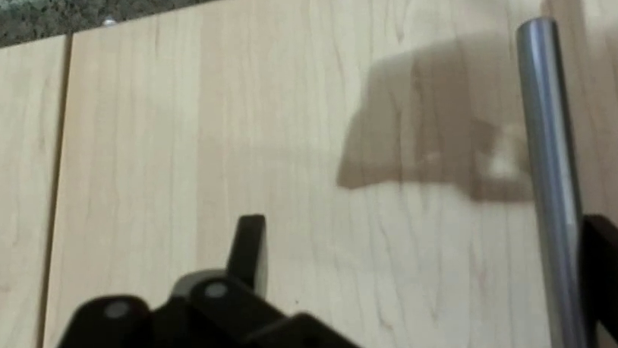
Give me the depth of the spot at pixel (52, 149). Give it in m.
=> 0.259
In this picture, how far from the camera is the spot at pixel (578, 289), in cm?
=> 14.6
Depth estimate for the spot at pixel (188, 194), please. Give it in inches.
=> 8.9
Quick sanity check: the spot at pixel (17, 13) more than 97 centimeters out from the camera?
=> no
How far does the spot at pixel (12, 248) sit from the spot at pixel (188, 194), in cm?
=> 9.3
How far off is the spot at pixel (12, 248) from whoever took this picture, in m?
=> 0.254
